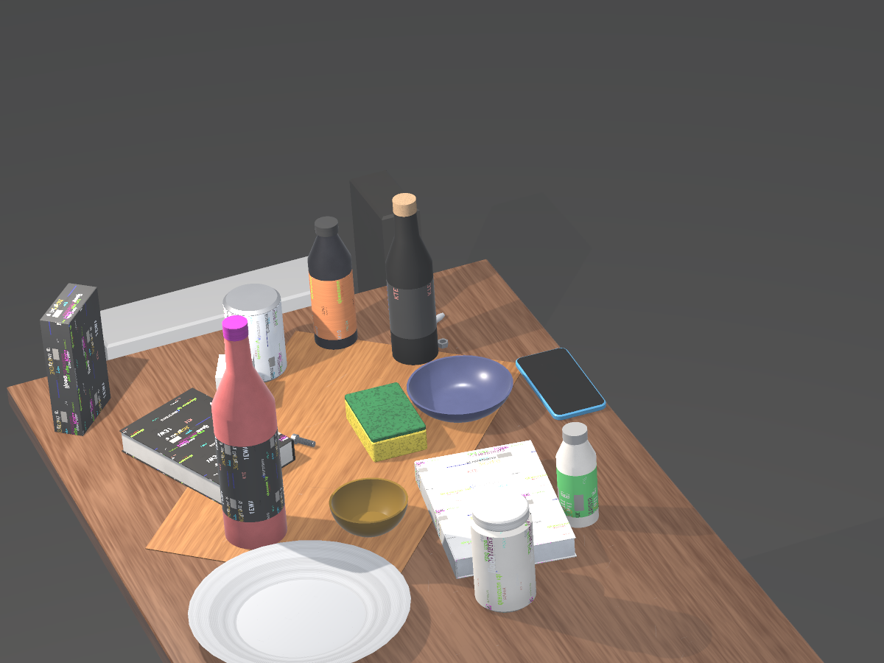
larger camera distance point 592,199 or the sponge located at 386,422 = point 592,199
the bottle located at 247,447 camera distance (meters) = 4.7
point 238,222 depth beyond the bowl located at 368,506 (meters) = 2.4
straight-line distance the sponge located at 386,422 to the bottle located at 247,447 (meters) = 0.3
